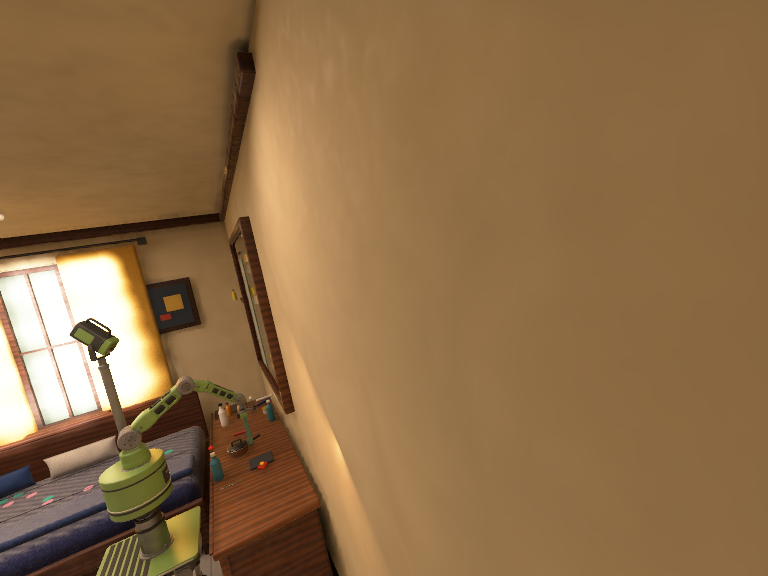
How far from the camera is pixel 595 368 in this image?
1.049 feet

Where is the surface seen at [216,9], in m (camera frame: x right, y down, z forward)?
(-0.498, -0.828, 1.010)

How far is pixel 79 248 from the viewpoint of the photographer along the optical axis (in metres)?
3.59

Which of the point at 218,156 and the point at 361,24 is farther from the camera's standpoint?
the point at 218,156

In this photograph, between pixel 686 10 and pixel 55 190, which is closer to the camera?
pixel 686 10

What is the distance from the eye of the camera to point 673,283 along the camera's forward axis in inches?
9.86

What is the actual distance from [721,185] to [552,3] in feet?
0.65

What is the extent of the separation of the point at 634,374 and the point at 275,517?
223.1 centimetres

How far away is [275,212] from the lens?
4.727 feet

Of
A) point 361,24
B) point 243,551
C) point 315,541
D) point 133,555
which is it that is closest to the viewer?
point 361,24

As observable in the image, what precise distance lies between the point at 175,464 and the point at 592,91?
3.75m

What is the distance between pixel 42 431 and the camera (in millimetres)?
3472

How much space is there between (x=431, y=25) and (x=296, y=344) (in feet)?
4.99

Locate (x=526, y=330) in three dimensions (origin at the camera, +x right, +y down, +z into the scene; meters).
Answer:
(0.160, 0.048, 0.383)

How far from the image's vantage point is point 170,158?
6.963 feet

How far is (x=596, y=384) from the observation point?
32.2 centimetres

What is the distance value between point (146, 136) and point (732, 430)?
2.29 metres

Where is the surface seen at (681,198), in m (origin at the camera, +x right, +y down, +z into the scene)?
(0.206, -0.062, 0.235)

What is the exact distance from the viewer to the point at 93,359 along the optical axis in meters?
2.14

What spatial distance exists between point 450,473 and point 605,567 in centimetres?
27.9

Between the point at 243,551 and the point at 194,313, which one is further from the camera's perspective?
the point at 194,313

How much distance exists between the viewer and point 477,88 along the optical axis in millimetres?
367

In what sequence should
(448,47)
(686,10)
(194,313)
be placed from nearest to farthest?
(686,10)
(448,47)
(194,313)
